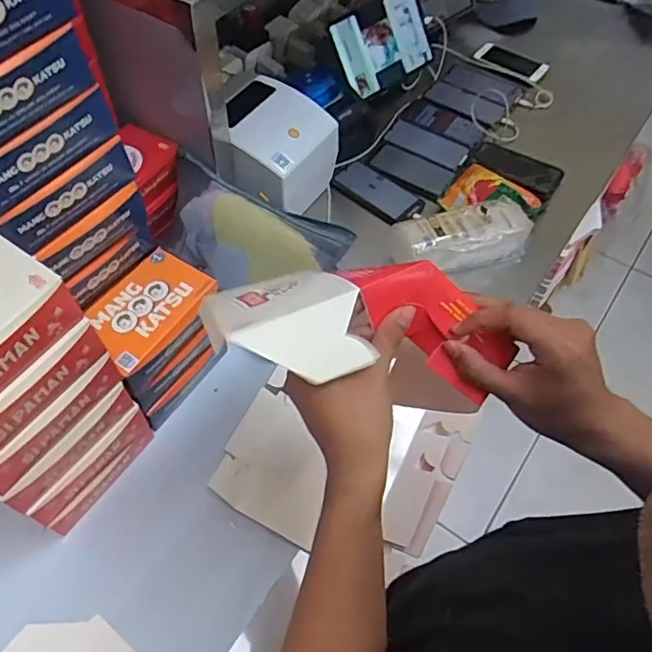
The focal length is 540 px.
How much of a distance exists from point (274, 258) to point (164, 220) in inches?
8.94

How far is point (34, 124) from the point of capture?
49.2 cm

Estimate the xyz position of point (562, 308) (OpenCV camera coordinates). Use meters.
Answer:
(0.763, -0.057, 1.845)

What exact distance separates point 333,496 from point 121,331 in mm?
405

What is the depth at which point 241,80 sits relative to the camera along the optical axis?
1028 millimetres

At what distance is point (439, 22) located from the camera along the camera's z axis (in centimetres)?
121.2

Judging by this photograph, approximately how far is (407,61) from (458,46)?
187 mm

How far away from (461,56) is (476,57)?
3.8cm

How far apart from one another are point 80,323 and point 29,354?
2.37 inches

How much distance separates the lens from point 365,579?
367mm

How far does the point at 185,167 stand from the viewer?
85.9 cm

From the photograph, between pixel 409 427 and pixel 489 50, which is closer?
pixel 409 427

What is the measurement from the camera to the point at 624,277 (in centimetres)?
187.4

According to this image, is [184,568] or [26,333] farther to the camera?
[184,568]

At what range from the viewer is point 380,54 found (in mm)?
1113

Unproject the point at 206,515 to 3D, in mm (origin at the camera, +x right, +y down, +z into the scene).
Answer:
(-162, 257, 722)

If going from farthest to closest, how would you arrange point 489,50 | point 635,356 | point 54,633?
point 635,356 > point 489,50 > point 54,633

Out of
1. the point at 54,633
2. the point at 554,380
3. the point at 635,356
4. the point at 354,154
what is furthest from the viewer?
the point at 635,356

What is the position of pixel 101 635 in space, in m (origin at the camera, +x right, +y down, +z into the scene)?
(-0.275, 0.379, 0.641)

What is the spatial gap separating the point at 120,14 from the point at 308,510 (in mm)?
714

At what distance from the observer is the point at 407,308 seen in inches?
16.74

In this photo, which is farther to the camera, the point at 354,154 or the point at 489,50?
the point at 489,50

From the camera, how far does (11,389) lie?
18.76 inches
